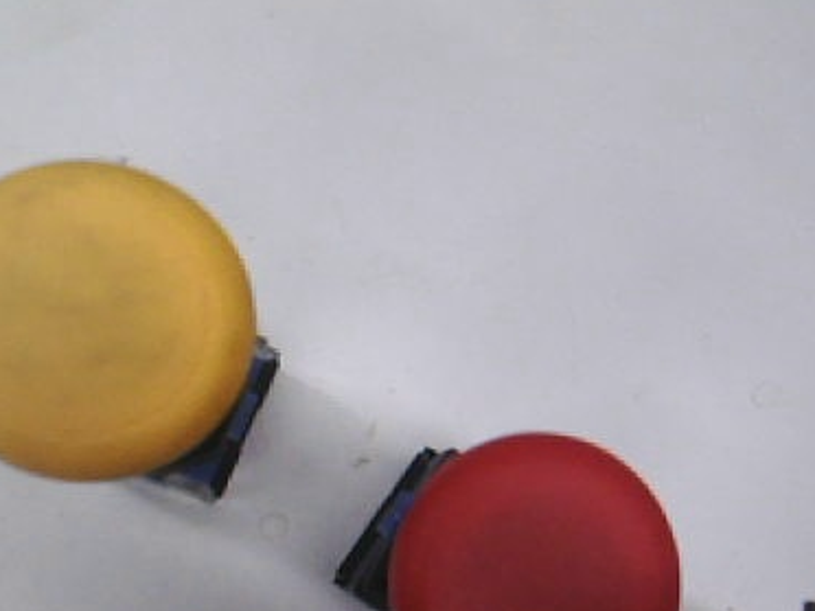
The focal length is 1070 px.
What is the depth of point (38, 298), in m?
0.13
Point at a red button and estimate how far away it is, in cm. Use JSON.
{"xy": [535, 563], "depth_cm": 13.8}
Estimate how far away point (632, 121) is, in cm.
22.9
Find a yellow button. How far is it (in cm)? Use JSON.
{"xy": [88, 318], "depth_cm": 12.8}
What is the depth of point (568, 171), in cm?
22.5
